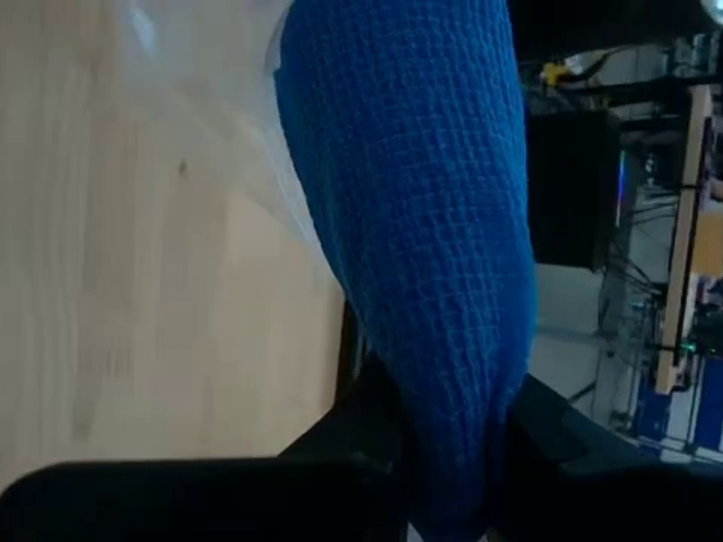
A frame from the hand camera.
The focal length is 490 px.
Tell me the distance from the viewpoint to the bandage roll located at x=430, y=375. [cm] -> 7.6 cm
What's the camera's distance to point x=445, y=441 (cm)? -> 7.3 cm
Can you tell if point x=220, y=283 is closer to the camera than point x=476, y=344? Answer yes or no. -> no
